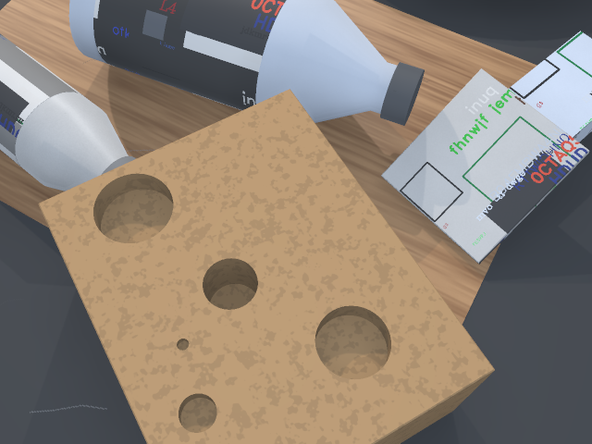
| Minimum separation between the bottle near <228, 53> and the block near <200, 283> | 12 mm |
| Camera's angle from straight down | 28° |
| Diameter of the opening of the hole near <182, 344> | 5 mm |
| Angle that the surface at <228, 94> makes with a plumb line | 3° |
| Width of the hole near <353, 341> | 28 mm |
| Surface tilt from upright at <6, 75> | 87° |
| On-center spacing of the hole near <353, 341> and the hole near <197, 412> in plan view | 62 mm |
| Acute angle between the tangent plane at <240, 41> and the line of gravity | 50° |
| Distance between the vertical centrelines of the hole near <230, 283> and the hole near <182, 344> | 30 mm |
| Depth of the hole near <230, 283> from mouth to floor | 26 mm |
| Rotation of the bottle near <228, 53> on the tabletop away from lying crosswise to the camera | 23° |
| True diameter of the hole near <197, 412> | 14 mm |
